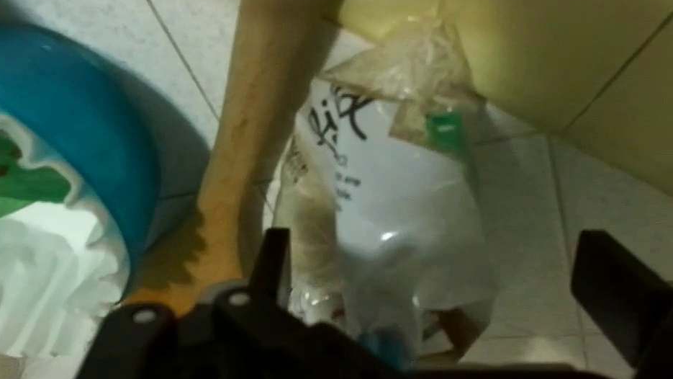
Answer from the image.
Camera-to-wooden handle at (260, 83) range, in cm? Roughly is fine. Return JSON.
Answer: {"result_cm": 15}
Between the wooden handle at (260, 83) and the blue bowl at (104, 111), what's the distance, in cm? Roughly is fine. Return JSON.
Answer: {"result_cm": 6}
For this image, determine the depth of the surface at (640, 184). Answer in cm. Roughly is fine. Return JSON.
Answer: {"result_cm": 17}
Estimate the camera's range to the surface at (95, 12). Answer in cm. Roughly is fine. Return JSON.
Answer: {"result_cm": 17}
